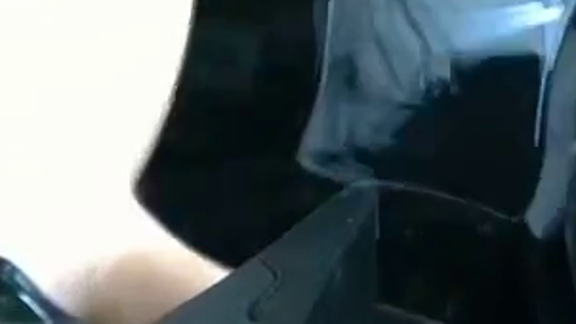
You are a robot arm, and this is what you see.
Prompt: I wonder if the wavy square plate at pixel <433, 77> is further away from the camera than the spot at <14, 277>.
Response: Nope.

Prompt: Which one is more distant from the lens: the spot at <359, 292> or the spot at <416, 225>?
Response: The spot at <416, 225>.

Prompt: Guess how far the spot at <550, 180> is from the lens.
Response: ~126 mm.

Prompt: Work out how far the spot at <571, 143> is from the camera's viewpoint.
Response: ~124 mm.

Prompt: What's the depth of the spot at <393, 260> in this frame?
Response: ~140 mm.

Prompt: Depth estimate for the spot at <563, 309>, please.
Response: ~126 mm.

